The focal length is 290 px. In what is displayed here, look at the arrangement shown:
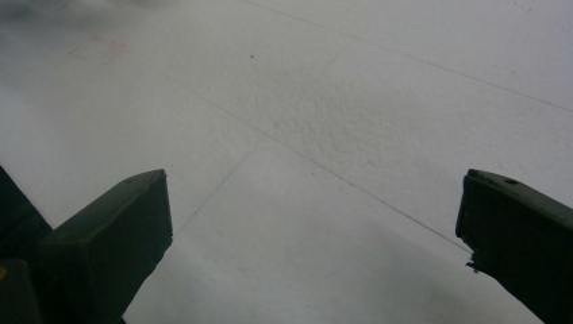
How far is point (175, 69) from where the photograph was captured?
20.7 cm

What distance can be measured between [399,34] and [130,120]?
18.3cm

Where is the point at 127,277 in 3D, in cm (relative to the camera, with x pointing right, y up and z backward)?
(-3.7, -2.7, -6.9)

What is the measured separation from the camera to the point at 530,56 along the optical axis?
16.7 centimetres

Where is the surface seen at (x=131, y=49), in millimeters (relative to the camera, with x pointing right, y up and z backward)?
(-120, 87, -226)

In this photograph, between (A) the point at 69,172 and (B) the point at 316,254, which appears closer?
(B) the point at 316,254

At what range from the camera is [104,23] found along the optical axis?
25.0 centimetres

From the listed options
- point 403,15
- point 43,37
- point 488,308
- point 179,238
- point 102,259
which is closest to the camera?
point 102,259

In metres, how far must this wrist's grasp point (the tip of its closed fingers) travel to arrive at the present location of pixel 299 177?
0.039

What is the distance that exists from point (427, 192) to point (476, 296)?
0.150 feet

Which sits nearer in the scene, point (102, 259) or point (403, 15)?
point (102, 259)

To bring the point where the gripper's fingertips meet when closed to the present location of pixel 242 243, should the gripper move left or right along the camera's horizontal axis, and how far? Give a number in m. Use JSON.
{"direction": "left", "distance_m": 0.029}

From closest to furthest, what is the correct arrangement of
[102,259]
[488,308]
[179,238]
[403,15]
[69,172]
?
[102,259] → [488,308] → [179,238] → [69,172] → [403,15]

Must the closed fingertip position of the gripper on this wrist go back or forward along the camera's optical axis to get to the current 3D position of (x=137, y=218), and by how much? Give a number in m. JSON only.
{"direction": "back", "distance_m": 0.039}

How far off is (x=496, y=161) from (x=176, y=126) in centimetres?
17.5

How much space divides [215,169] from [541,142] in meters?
0.164

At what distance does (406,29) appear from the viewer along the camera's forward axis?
193 mm

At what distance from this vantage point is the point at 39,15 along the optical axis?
0.272 metres

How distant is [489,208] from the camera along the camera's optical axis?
7.9 cm

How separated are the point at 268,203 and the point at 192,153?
5.6 centimetres

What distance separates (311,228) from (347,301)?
3.4 centimetres

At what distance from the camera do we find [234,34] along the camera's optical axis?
21.7 centimetres

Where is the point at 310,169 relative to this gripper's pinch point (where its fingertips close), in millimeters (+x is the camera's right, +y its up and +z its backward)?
(4, 3, -40)

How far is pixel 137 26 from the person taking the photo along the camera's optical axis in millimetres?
241

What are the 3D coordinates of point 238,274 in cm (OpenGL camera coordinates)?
(-2.1, -5.1, -13.2)

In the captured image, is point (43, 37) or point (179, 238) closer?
point (179, 238)

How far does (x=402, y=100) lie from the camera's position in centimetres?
16.5
